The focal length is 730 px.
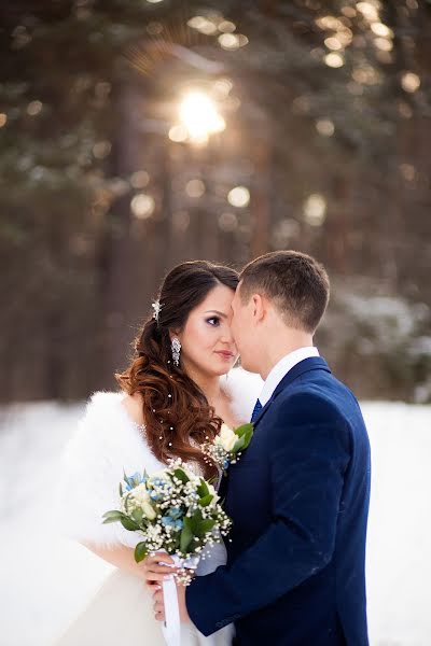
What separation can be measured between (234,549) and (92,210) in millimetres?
12184

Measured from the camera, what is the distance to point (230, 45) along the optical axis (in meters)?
12.2

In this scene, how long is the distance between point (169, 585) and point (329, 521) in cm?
69

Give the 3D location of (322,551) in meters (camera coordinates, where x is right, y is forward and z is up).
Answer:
(0.33, 2.26, -0.71)

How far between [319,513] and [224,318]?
5.16 ft

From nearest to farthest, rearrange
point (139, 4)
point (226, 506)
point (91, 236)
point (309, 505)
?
point (309, 505) < point (226, 506) < point (139, 4) < point (91, 236)

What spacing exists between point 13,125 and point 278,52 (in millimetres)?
4351

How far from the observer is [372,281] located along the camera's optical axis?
14.7m

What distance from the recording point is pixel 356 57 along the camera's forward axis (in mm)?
11781

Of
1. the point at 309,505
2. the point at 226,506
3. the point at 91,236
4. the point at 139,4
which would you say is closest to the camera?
the point at 309,505

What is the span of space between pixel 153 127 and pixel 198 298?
33.3ft

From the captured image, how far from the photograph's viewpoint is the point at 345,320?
44.9 ft

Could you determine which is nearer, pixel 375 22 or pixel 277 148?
pixel 375 22

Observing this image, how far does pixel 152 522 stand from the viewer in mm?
2502

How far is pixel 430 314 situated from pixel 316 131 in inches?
160

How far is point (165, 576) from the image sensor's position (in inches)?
102

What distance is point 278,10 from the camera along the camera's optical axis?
11.4 m

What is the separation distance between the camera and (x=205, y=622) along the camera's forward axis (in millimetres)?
2465

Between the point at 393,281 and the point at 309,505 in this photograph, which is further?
the point at 393,281

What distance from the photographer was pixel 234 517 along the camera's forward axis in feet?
8.72

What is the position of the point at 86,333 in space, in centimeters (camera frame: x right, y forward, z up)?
(-277, 1572, -22)

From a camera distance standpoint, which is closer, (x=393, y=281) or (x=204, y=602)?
(x=204, y=602)

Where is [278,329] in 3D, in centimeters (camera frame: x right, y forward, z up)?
(23, 271, -3)
